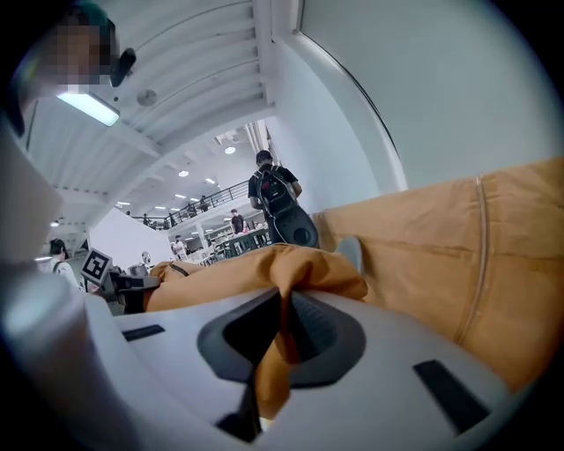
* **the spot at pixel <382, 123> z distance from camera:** 55.3 centimetres
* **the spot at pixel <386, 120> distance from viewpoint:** 51.7 centimetres
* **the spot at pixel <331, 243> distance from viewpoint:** 132.9 centimetres
